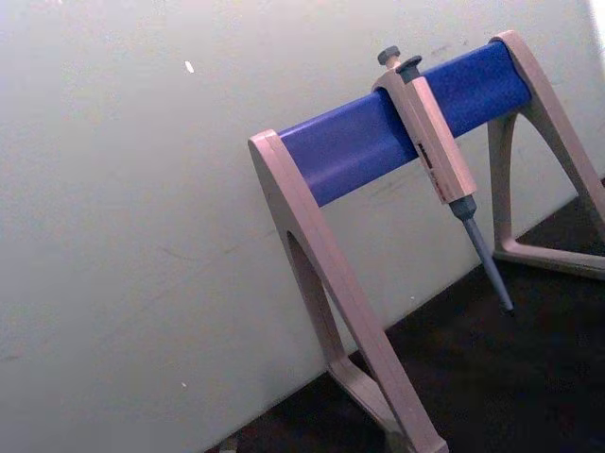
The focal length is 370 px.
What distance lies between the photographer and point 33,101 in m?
0.330

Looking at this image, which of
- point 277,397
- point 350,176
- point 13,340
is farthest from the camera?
point 277,397

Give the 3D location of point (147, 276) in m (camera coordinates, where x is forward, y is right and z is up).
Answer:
(0.393, -0.166, -0.059)

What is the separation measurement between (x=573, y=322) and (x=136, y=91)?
483mm

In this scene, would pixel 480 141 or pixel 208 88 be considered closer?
pixel 208 88

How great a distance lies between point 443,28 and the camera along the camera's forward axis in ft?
1.543

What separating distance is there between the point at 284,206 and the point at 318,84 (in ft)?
0.649

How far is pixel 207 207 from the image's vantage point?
401mm

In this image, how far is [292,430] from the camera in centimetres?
40.3

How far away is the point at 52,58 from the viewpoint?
12.94 inches

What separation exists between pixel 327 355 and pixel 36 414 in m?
0.309

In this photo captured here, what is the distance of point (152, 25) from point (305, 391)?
0.431 meters

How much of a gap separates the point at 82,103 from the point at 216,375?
322mm

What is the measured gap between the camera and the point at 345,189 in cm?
29.5

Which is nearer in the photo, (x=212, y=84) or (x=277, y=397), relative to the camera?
(x=212, y=84)

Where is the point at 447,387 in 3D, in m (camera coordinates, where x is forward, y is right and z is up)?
(0.361, 0.140, -0.163)

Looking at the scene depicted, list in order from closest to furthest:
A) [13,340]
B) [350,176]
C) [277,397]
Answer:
[350,176]
[13,340]
[277,397]

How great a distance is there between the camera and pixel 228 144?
397mm

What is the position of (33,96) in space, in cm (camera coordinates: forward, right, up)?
(33.0, -24.2, 11.1)

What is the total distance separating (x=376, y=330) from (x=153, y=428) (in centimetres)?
30.7

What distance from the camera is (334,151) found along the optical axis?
28.9cm

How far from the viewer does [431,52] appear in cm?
47.0

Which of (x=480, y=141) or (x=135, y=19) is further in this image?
(x=480, y=141)
